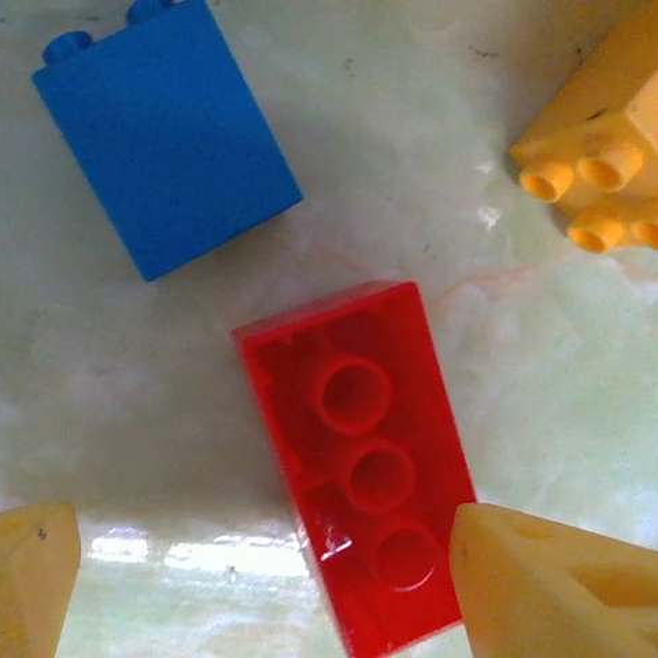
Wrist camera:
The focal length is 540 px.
Query: If a robot used the upside-down red brick located at (361, 459)'s position as its estimate of where the blue brick located at (169, 137) is, which way would that estimate be off in the image, left or right?
(a) left
(b) right
Result: (b) right
Query: If a laser pointer's dot moved from the yellow brick located at (614, 130) to the blue brick located at (169, 137) on a screen displaying this picture, would it travel left or right?
(a) right
(b) left
Result: (b) left
Query: Suppose the upside-down red brick located at (361, 459) gets carried past the yellow brick located at (614, 130) to its far side. Would it go left or right across the image?
(a) left
(b) right
Result: (b) right
